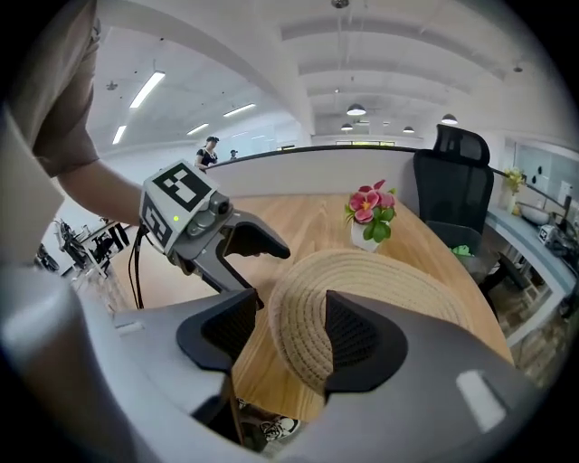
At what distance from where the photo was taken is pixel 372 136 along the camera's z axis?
4.551 metres

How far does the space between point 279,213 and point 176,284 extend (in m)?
0.426

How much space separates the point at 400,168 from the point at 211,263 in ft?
2.861

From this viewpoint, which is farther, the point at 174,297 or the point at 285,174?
the point at 285,174

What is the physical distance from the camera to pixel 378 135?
4.438m

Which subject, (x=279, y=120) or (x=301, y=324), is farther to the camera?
(x=279, y=120)

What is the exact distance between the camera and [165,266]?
325 millimetres

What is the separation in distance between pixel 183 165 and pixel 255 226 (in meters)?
0.134

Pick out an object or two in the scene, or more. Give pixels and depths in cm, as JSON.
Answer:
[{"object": "lid", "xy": [389, 281], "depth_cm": 13.7}]

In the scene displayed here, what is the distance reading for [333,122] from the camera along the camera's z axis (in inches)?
183.23

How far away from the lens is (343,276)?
0.513ft

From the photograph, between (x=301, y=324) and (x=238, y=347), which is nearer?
(x=238, y=347)

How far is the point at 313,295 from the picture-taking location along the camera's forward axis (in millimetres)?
141

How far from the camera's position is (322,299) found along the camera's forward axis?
13.9 centimetres

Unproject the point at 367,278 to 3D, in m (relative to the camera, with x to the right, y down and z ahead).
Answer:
(0.098, 0.064, 0.149)

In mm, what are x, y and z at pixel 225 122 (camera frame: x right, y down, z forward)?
(-2643, -4405, 4655)

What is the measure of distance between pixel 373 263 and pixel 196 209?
22.1 cm

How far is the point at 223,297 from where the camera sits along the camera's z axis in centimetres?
7.5
